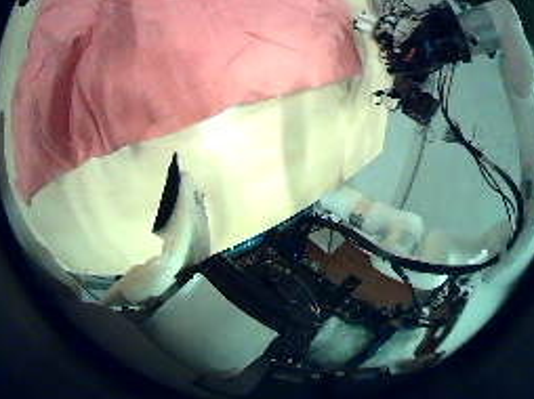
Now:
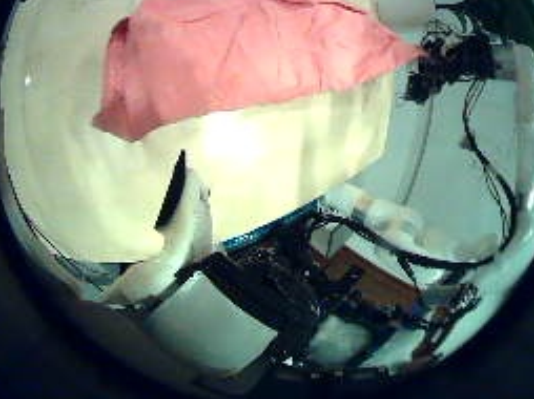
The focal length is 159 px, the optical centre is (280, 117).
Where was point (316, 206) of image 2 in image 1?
[312, 211]
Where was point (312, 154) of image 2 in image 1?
[302, 161]
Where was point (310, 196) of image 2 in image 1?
[303, 203]
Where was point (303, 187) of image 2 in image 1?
[295, 195]
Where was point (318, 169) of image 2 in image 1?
[311, 175]
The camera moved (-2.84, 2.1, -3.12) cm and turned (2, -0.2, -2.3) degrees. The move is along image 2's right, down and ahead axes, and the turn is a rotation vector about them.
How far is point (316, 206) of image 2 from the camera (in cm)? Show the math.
In image 1: (312, 211)
Lens distortion: too large to triangulate
Depth ≈ 48.8 cm
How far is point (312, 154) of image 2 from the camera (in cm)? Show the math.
In image 1: (302, 161)
Lens distortion: small
Corrected for the turn = (302, 161) rotated by (-2, 0.2, 2.3) degrees = (301, 168)
Disparity in y = 168 − 154 = 14 px
Pixels from centre = 168 − 117 = 51 px
Depth = (focal length × move down − pixels from centre × move ahead) ÷ disparity = (159 × 2.1 − 51 × (-3.12)) ÷ 14 = (333.9 − (-159.12)) ÷ 14 = 493.02 ÷ 14 = 35.2 cm
